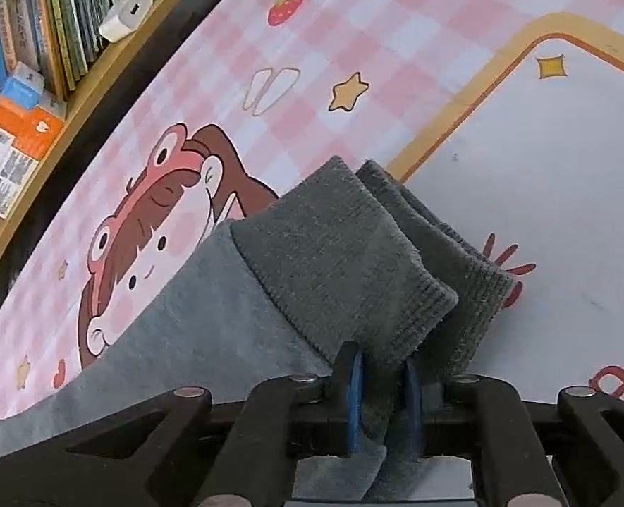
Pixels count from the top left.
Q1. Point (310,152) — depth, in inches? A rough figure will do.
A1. 10in

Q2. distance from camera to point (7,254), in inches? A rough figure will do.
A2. 25in

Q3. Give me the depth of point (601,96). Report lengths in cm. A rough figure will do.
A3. 17cm

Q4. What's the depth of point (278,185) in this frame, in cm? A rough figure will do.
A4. 27cm

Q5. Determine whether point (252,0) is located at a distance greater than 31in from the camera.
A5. no

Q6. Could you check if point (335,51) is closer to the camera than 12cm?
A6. no

